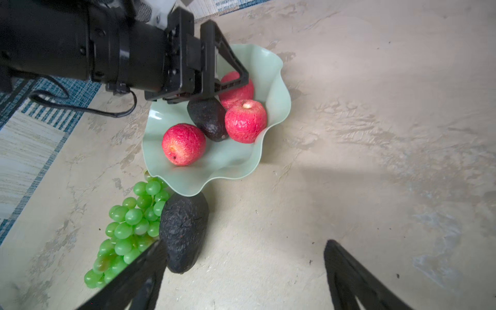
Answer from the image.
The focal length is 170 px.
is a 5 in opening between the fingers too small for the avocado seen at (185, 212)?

no

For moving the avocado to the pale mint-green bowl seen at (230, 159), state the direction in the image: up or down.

up

